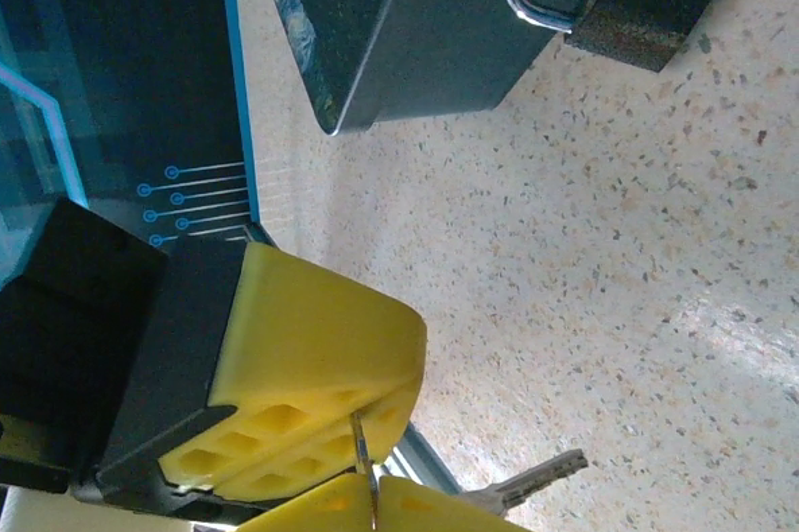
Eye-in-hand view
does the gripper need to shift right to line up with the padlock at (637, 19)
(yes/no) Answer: yes
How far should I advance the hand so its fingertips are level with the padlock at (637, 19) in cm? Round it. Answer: ~9cm
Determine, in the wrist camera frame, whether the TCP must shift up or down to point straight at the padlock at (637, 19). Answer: up
